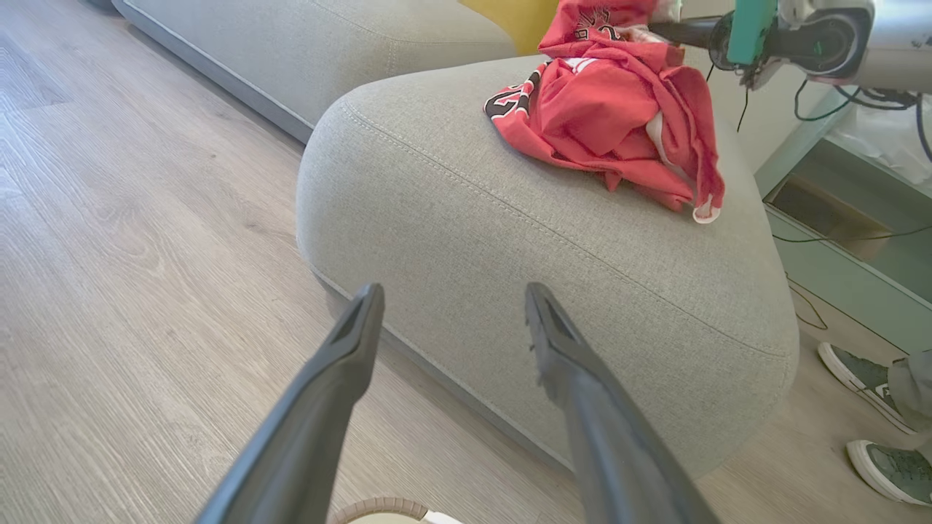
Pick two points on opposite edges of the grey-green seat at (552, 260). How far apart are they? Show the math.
Physical size ~ 52.5 cm
Edges: (297, 180), (799, 339)
Size in pixels = sqrt((799 - 297)**2 + (339 - 180)**2) = 527 px
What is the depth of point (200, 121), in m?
0.82
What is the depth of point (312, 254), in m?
0.45
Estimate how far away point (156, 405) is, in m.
0.41
